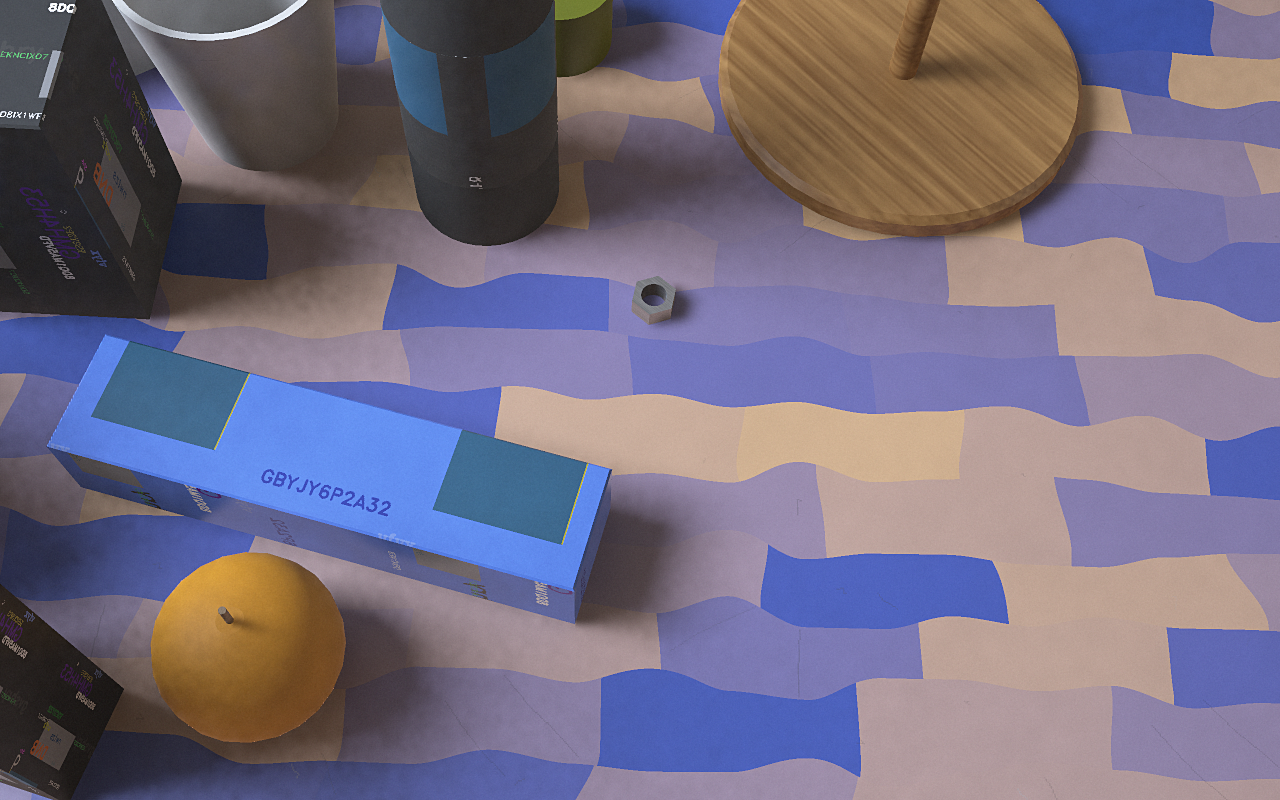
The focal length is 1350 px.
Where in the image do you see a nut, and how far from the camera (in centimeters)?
[653,289], 54.4 centimeters

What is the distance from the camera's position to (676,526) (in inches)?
19.80

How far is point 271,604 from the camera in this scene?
0.43 meters

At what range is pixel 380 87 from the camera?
590 mm

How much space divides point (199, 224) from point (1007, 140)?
1.114 feet

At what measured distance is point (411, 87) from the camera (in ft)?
1.57

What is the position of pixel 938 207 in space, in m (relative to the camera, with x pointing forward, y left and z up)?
(0.555, -0.123, 0.079)

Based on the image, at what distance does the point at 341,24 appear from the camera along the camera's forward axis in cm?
60.5

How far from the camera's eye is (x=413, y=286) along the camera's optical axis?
0.55 m

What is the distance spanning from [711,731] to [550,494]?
100 millimetres

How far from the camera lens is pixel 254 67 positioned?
49.8 cm

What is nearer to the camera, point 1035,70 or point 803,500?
point 803,500

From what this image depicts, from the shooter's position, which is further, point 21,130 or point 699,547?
point 699,547

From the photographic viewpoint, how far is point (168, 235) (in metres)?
0.55

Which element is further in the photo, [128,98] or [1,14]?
[128,98]

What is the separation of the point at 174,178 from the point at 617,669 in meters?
0.27

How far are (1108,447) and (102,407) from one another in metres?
0.38

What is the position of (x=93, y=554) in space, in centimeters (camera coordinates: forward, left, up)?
(48.9, 19.8, -5.6)
